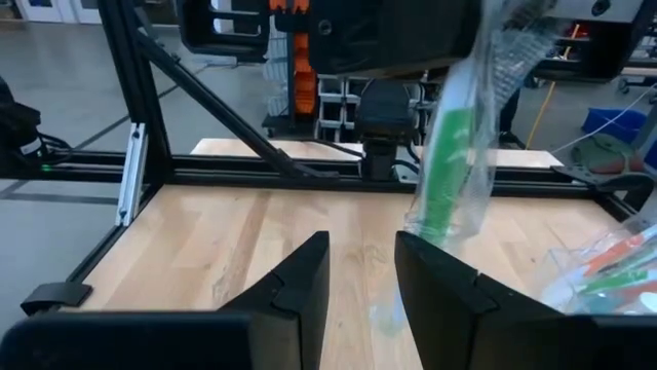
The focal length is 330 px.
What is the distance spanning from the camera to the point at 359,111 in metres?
0.487

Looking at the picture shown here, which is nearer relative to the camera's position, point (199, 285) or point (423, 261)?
point (423, 261)

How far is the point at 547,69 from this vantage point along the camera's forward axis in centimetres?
14.4

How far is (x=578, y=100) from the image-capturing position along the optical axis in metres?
3.520

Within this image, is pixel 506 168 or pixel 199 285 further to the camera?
pixel 506 168

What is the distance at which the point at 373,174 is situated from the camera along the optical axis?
0.537m

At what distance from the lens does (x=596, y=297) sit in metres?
0.279

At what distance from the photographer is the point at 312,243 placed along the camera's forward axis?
0.309 ft

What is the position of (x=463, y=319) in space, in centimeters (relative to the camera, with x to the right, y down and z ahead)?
(2.5, 2.5, 6.3)

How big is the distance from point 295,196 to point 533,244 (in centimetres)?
34.8

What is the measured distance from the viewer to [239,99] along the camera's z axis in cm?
309.6

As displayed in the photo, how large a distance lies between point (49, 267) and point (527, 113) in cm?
368.0

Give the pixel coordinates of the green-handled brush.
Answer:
[451,169]

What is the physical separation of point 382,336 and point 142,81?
449 mm

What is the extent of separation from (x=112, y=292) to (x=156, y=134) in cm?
24.5

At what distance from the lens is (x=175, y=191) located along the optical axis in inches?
20.78

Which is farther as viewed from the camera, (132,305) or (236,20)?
(132,305)

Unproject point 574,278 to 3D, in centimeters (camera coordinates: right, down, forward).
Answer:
(22.7, 8.5, 30.6)
